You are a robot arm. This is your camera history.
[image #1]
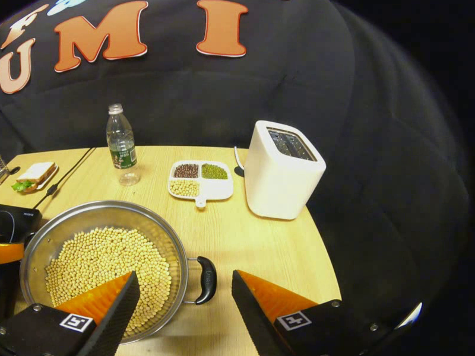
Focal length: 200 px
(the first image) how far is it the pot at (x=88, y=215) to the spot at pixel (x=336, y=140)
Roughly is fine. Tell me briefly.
~0.91 m
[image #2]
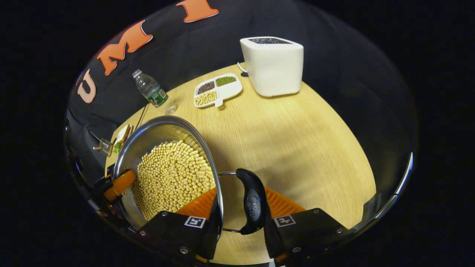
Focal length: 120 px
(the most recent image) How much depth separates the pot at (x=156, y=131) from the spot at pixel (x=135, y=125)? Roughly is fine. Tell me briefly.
The spot at pixel (x=135, y=125) is farther by 0.23 m.
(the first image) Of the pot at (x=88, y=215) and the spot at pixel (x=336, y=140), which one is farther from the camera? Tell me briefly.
The spot at pixel (x=336, y=140) is the more distant one.
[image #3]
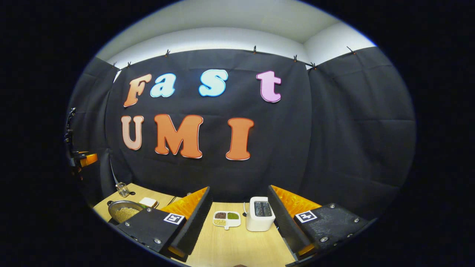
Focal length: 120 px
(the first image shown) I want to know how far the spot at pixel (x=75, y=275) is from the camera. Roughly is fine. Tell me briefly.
Maybe 0.18 m.
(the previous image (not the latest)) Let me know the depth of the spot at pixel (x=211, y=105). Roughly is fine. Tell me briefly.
Maybe 0.32 m.
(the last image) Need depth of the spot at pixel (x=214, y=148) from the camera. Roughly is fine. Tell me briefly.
0.72 m or so.
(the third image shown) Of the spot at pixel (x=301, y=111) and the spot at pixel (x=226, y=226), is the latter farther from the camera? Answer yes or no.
no
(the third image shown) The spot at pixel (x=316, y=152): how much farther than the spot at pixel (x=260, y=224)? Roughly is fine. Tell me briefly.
My estimate is 0.32 m.
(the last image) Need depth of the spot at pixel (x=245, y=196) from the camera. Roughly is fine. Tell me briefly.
Approximately 0.79 m.
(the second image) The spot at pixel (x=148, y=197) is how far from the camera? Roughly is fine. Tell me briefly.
About 0.19 m from the camera.
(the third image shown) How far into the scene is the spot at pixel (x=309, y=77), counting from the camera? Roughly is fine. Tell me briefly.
Close to 0.74 m.
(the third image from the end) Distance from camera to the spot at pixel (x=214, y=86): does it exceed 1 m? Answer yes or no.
no
